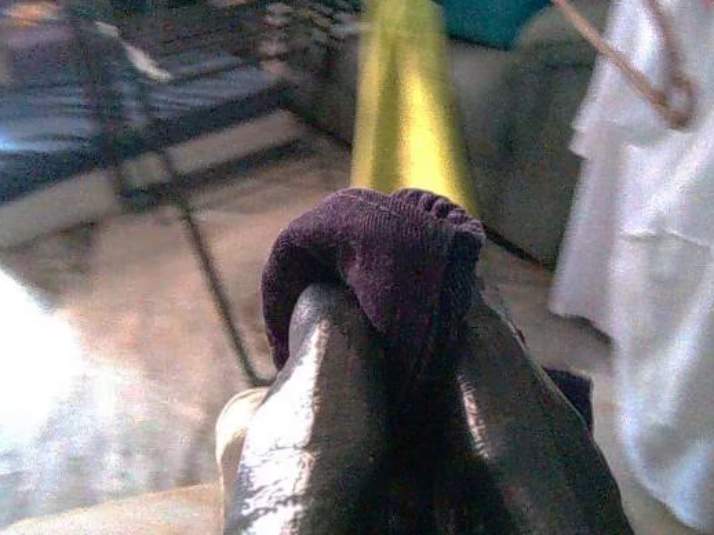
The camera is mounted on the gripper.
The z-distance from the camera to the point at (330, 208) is 3in.
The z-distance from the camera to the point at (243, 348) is 37in.
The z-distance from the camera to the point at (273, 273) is 4in.
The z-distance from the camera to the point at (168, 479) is 36in.
